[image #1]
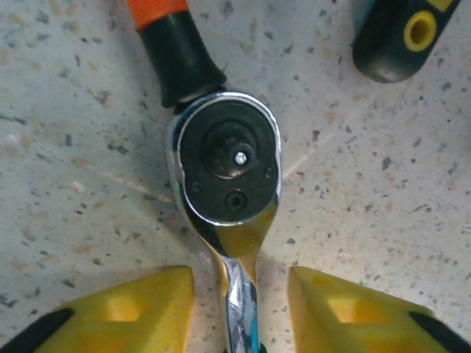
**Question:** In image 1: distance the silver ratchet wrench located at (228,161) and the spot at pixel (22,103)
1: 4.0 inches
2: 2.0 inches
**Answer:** 2

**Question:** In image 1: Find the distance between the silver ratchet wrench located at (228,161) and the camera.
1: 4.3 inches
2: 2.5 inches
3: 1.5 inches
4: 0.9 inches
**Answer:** 2

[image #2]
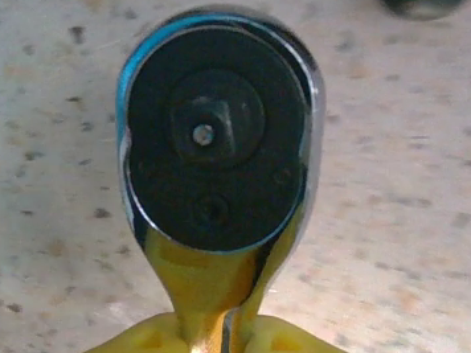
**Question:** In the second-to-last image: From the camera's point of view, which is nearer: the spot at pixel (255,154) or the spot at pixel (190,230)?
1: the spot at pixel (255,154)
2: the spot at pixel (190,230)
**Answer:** 1

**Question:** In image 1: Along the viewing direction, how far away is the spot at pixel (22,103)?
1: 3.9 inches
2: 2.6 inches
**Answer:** 2

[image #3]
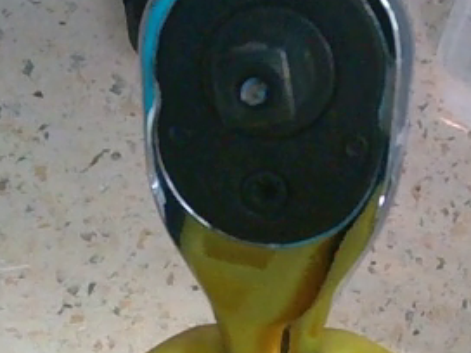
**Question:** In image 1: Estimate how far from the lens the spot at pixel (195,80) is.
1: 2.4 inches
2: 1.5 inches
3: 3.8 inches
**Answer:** 1

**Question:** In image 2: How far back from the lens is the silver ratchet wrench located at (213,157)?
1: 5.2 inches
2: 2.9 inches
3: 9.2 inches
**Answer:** 2

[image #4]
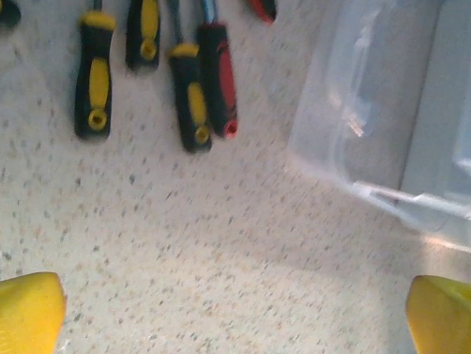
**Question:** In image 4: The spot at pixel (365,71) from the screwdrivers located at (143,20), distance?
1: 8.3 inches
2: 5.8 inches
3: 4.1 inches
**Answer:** 1

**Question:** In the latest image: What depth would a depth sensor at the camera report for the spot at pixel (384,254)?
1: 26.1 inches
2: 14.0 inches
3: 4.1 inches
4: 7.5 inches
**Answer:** 2

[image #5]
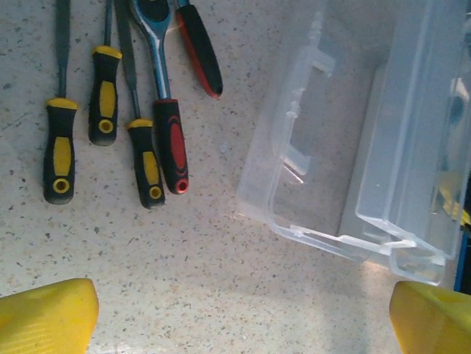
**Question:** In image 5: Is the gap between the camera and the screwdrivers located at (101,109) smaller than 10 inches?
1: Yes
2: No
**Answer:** 1

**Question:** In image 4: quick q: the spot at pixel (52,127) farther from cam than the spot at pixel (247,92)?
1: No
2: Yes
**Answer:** 1

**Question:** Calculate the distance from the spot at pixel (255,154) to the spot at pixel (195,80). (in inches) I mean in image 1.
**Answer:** 0.8 inches.

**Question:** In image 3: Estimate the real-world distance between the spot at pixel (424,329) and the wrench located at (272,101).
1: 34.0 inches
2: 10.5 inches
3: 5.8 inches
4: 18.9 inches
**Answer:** 3

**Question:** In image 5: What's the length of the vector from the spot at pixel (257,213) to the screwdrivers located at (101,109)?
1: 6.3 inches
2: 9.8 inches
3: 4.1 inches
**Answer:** 1

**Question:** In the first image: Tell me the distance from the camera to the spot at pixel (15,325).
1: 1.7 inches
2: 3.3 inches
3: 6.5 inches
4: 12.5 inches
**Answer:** 2

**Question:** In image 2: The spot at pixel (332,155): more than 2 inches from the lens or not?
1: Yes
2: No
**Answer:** 1

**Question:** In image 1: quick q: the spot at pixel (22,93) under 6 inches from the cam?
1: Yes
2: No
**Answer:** 1

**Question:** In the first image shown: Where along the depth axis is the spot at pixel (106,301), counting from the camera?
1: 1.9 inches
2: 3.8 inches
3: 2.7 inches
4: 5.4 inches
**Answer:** 3

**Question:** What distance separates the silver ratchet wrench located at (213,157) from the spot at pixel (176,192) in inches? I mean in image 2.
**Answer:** 0.3 inches.

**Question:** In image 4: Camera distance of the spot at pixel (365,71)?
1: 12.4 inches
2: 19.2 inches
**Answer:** 1

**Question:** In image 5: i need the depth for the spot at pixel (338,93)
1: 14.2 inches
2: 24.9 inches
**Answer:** 1

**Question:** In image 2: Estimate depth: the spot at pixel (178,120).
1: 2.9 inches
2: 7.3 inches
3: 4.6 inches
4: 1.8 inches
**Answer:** 1

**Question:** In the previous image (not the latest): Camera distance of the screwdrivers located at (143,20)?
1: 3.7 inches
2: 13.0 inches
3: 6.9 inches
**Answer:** 3

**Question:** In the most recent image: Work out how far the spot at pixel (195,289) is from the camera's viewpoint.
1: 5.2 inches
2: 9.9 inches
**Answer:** 2

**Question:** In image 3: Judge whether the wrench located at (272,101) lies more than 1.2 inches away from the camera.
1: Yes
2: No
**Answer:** 1

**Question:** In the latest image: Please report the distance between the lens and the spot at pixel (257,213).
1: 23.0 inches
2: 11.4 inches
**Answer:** 2

